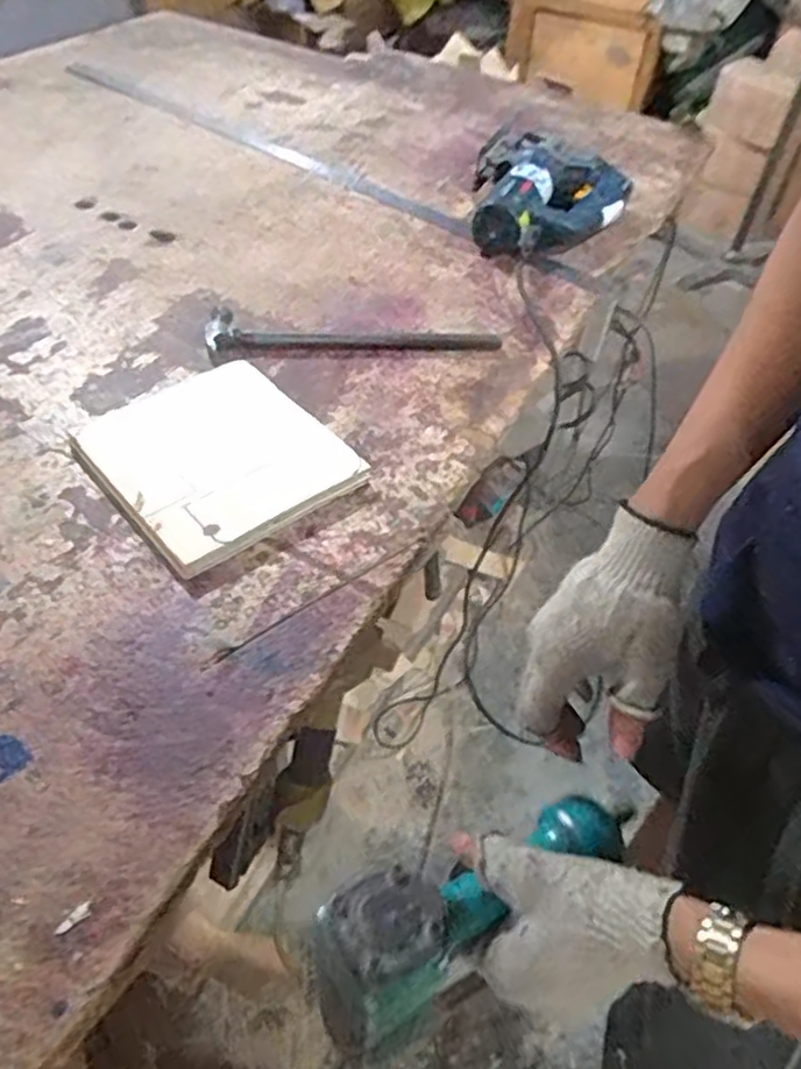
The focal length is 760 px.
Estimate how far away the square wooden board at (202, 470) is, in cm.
65.6
